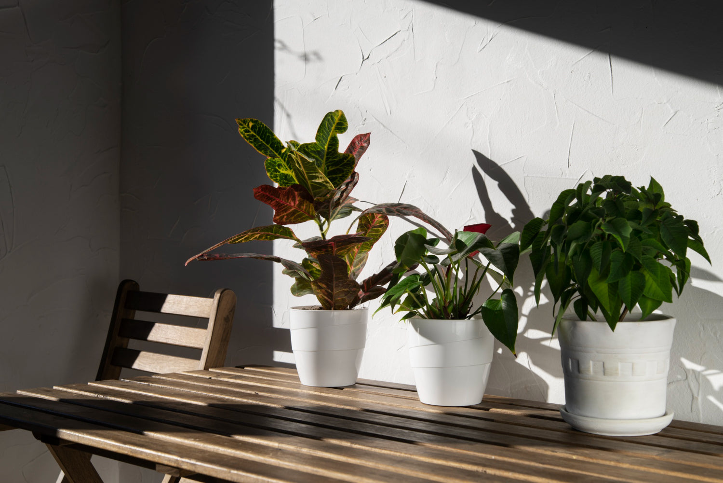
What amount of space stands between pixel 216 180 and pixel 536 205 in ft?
3.22

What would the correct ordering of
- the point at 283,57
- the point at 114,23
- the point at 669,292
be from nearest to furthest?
the point at 669,292 → the point at 283,57 → the point at 114,23

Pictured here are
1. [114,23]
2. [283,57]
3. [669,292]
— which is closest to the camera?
[669,292]

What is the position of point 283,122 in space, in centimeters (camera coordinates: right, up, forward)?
(-22, 33, 165)

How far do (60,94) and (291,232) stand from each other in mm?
1020

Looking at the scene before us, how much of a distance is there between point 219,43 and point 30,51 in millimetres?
550

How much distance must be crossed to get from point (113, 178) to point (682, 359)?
1739 mm

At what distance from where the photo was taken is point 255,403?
3.68 ft

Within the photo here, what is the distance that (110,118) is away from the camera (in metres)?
1.98

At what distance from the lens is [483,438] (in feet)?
2.87

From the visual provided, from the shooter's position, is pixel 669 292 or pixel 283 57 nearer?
pixel 669 292

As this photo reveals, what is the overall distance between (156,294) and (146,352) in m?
0.17

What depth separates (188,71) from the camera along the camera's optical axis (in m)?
1.85

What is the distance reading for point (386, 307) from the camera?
4.65ft

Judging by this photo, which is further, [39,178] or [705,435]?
[39,178]

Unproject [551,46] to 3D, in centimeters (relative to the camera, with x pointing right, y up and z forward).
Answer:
(39, 40, 121)

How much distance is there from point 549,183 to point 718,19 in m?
0.40

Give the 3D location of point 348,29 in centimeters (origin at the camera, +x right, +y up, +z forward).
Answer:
(-3, 54, 152)

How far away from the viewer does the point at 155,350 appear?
6.23ft

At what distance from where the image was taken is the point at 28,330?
172 centimetres

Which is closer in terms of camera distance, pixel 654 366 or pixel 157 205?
pixel 654 366

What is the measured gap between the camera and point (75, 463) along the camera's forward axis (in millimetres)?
1144

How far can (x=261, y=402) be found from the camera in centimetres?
113
